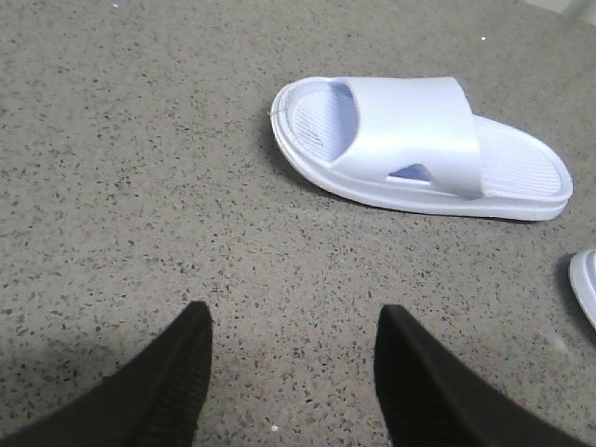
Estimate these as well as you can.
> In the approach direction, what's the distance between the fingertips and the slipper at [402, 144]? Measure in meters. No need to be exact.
~0.17 m
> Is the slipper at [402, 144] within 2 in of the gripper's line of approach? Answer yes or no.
No
